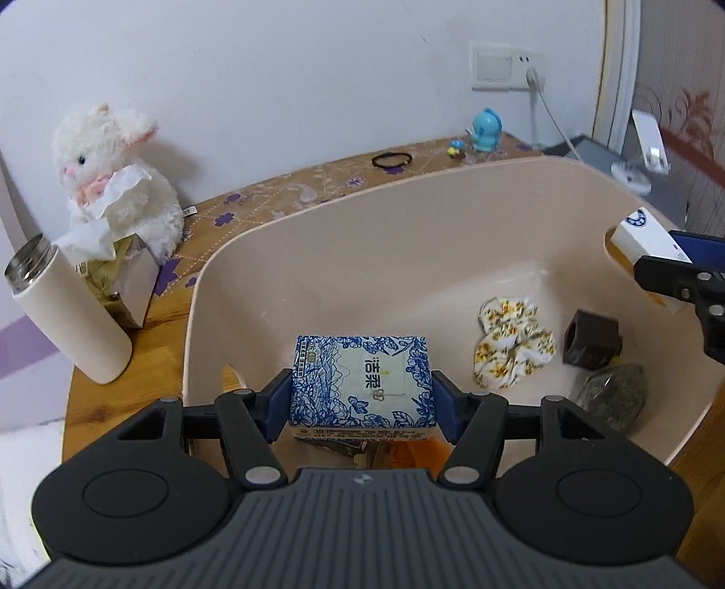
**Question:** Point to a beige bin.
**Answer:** (316,217)

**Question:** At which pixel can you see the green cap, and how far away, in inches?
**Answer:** not visible

